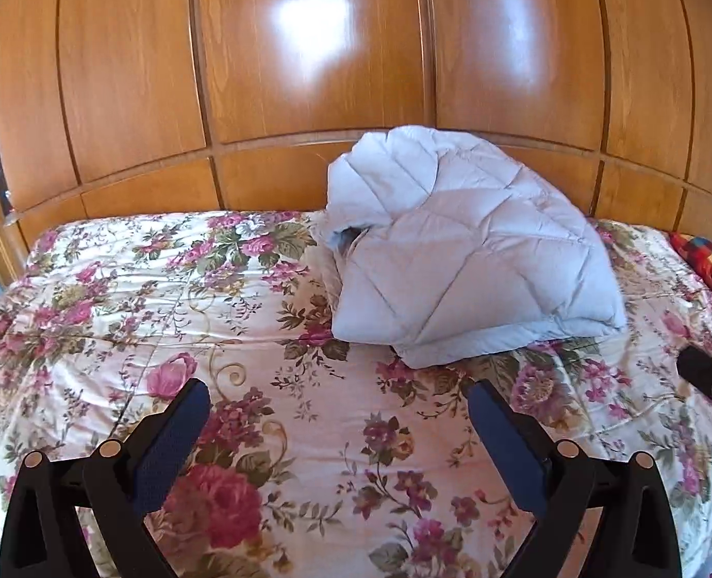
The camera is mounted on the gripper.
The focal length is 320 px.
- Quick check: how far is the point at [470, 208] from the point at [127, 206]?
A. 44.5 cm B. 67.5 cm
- B
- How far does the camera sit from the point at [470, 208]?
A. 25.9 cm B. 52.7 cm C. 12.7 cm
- A
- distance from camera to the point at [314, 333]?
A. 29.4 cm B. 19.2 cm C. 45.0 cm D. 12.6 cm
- A
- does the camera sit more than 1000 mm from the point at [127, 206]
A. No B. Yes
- A
